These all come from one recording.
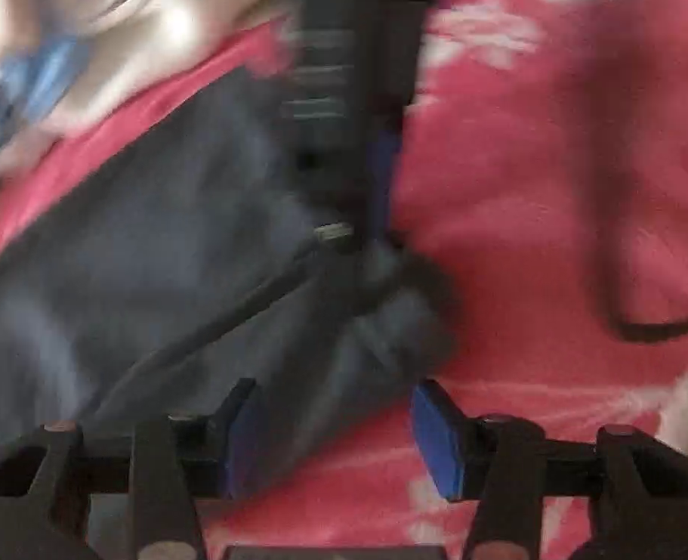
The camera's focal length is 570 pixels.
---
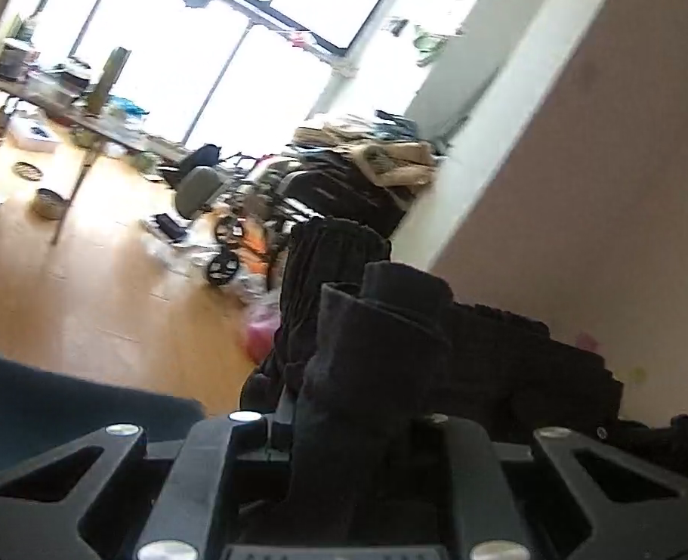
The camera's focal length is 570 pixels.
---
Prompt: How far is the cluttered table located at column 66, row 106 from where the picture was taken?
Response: ~1553 millimeters

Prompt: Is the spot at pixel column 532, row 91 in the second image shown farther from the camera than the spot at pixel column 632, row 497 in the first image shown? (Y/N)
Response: Y

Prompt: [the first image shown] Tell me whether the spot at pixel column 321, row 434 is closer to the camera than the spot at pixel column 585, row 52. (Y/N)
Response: Y

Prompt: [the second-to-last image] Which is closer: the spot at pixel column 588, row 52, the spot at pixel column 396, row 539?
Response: the spot at pixel column 396, row 539

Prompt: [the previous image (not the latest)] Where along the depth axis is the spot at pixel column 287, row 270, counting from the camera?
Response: ~230 millimeters

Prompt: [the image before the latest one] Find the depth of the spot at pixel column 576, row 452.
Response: ~91 millimeters

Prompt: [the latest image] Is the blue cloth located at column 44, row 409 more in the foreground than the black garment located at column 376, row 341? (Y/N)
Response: N

